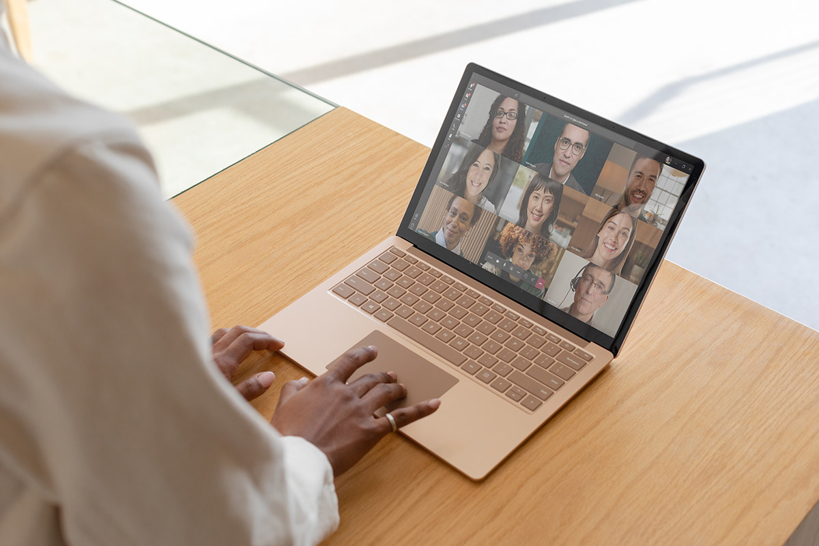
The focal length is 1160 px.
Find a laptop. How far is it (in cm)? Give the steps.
Pixel: (503, 267)
Endpoints: (385, 411), (627, 130)
Span in pixels = sqrt((627 - 385)^2 + (411 - 130)^2) = 371 px
Actual span ≈ 37.7 cm
Depth = focal length * actual span / span in pixels = 1160 * 37.7 / 371 = 117.9 cm
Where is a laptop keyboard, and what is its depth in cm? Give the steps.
Pixel: (463, 328)
Endpoints: (357, 271), (566, 380)
Span in pixels = sqrt((566 - 357)^2 + (380 - 271)^2) = 236 px
Actual span ≈ 23.9 cm
Depth = focal length * actual span / span in pixels = 1160 * 23.9 / 236 = 117.5 cm
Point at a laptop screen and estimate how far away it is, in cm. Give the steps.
Pixel: (550, 205)
Endpoints: (435, 143), (658, 263)
Span in pixels = sqrt((658 - 435)^2 + (263 - 143)^2) = 253 px
Actual span ≈ 25.9 cm
Depth = focal length * actual span / span in pixels = 1160 * 25.9 / 253 = 118.8 cm
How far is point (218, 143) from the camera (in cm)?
146.4
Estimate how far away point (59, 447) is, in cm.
76.6
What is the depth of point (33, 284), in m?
0.73
